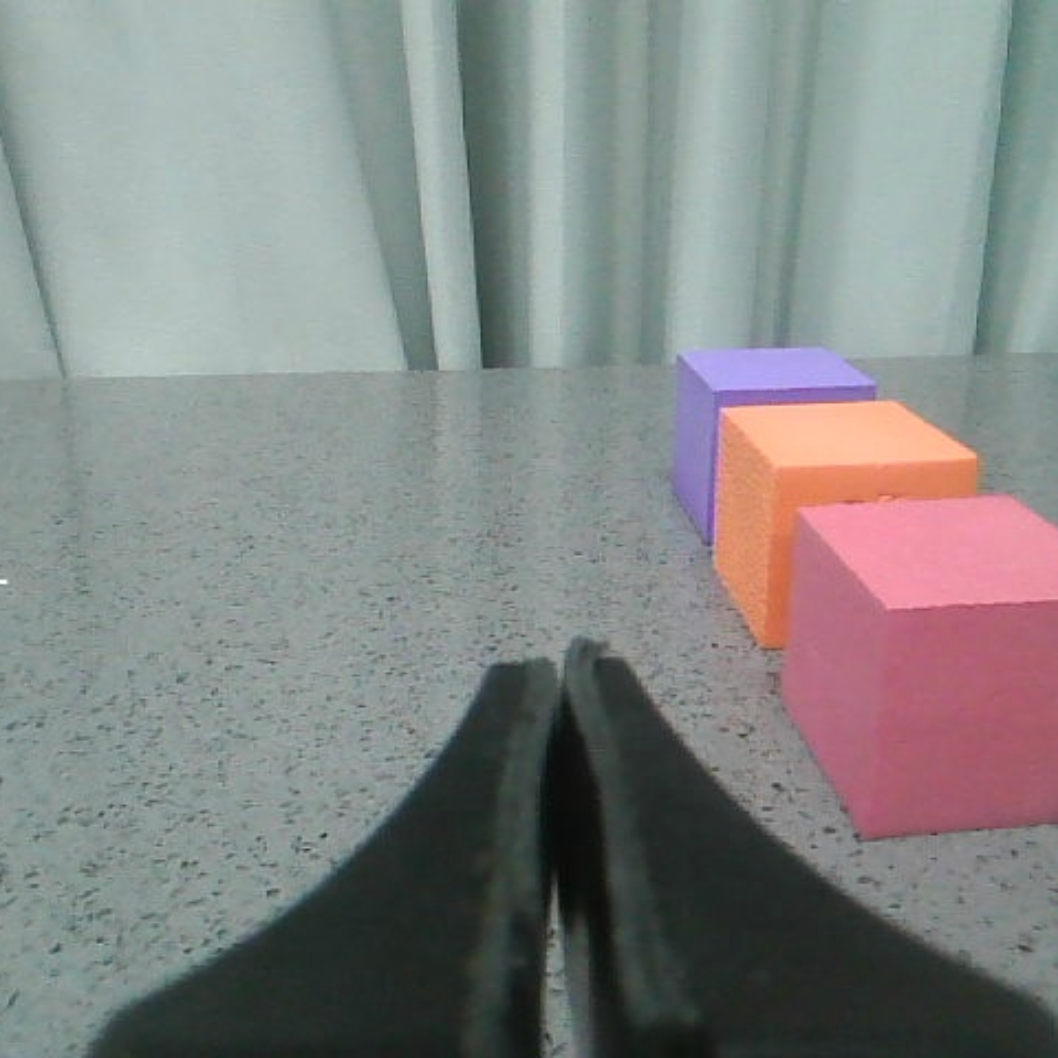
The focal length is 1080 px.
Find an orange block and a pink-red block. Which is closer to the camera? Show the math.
Orange block: pixel (790, 457), depth ≈ 31.7 cm
Pink-red block: pixel (962, 660), depth ≈ 23.4 cm
Comparison: 23.4 < 31.7
Closer to the camera: pink-red block
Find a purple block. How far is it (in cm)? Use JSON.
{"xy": [717, 380], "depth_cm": 39.7}
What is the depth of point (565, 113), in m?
0.607
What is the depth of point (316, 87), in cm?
58.9
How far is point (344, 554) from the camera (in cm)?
39.8
